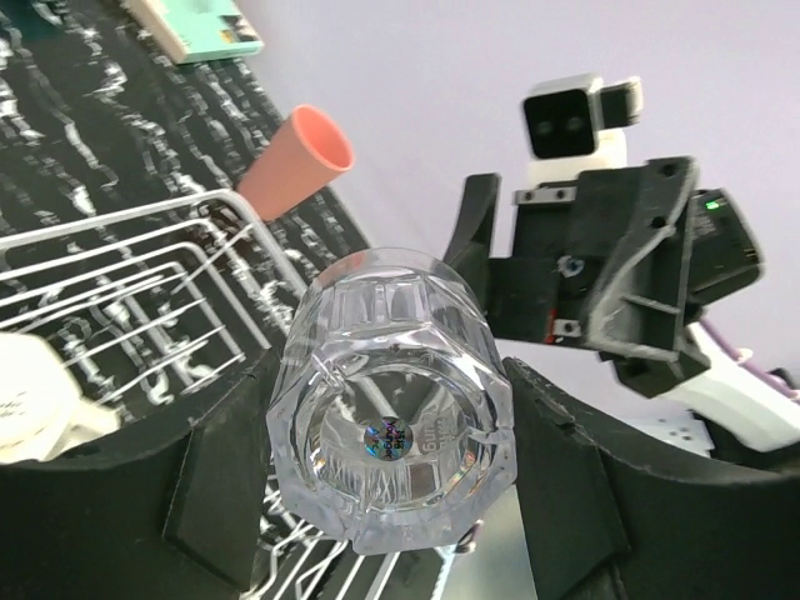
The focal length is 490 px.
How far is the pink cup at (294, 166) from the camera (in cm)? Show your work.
Real size ≈ 7.1 cm
Endpoints: (271, 141), (316, 190)
Size in pixels = √((316 − 271)² + (190 − 141)²) = 67 px
Depth = focal length × real size / size in pixels = 490 × 7.1 / 67 = 51.9 cm
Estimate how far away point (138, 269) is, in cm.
43.3
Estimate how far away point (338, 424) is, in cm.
12.6
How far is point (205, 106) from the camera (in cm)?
61.7
